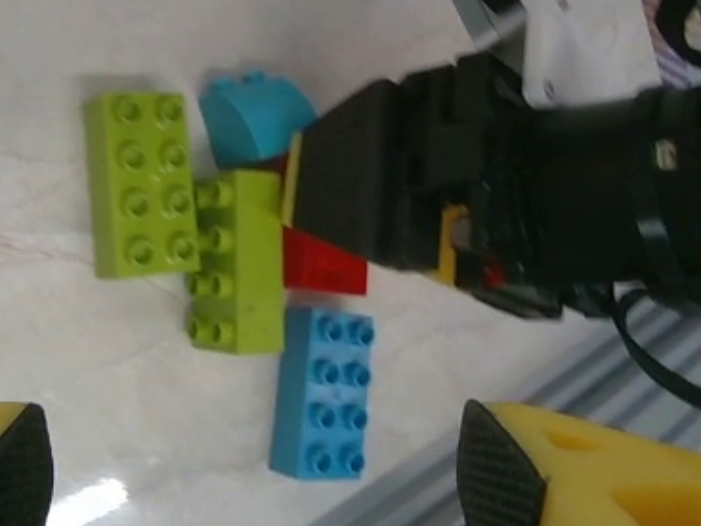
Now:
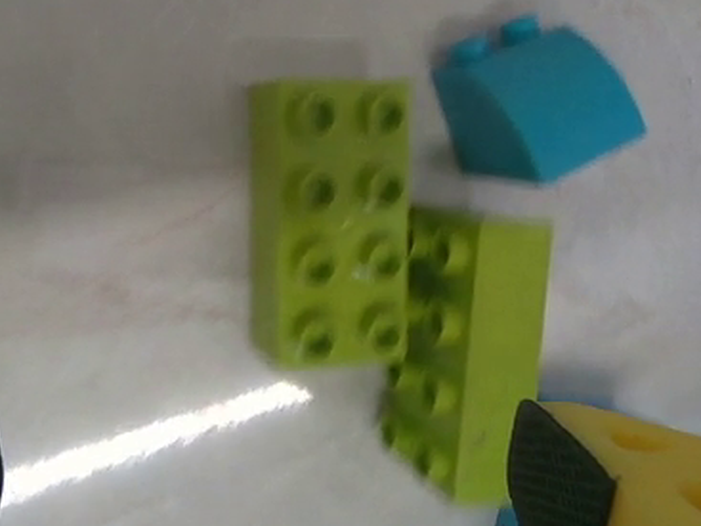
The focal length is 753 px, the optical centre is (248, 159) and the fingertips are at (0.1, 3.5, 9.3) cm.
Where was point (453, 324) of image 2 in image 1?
[226, 239]
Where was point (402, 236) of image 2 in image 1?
[189, 190]
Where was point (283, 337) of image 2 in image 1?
[119, 257]
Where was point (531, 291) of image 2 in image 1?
[272, 215]
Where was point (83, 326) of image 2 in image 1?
out of view
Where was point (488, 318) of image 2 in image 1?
[246, 231]
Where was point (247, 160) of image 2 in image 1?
[84, 151]
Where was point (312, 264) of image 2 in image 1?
[133, 205]
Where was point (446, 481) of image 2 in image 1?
[231, 342]
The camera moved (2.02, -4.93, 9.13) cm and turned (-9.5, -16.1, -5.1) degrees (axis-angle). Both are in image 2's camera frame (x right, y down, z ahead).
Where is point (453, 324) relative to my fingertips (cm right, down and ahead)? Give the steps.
Match in image 1: (226, 239)
Lens distortion: small
With the camera's turn undone = (226, 239) rotated by (9.5, 16.1, 5.1) degrees = (440, 121)
Disparity in y = 121 - 324 = -203 px
Pixels from centre = 121 - 159 = -38 px
Depth = (focal length × move down - pixels from centre × move ahead) / disparity = (753 × (-4.93) - (-38) × 9.13) / (-203) = (-3712.29 - (-346.94)) / (-203) = -3365.35 / (-203) = 16.6 cm
Right of the camera = (x - centre x) × depth / focal length = (453 - 248) × 16.6 / 753 = 4.5 cm
Down from the camera = (y - centre y) × depth / focal length = (324 - 159) × 16.6 / 753 = 3.6 cm
Offset = (right, down, depth) - fingertips = (4.5, 3.6, 16.6) - (0.1, 3.5, 9.3) = (4.4, 0.1, 7.3) cm
Between the fingers? no
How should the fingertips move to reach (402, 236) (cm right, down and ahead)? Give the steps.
Match in image 1: (189, 190)
Lens distortion: small
With the camera's turn undone = (189, 190) rotated by (9.5, 16.1, 5.1) degrees = (407, 68)
Disparity in y = 68 - 236 = -168 px
Pixels from centre = 68 - 159 = -91 px
Depth = (focal length × move down - pixels from centre × move ahead) / disparity = (753 × (-4.93) - (-91) × 9.13) / (-168) = (-3712.29 - (-830.83)) / (-168) = -2881.46 / (-168) = 17.2 cm
Right of the camera = (x - centre x) × depth / focal length = (402 - 248) × 17.2 / 753 = 3.5 cm
Down from the camera = (y - centre y) × depth / focal length = (236 - 159) × 17.2 / 753 = 1.8 cm
Offset = (right, down, depth) - fingertips = (3.5, 1.8, 17.2) - (0.1, 3.5, 9.3) = (3.4, -1.7, 7.9) cm
Between the fingers? no
